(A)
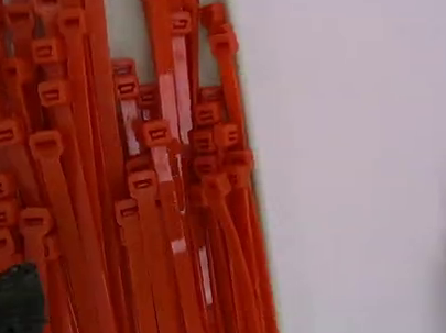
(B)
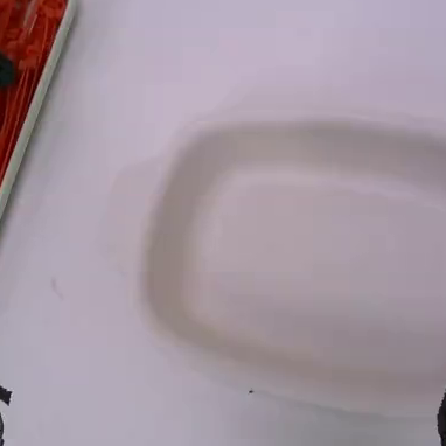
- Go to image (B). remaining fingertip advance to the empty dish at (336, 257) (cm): 16
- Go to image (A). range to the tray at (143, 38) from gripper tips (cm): 10
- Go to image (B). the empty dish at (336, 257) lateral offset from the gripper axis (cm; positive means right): 6
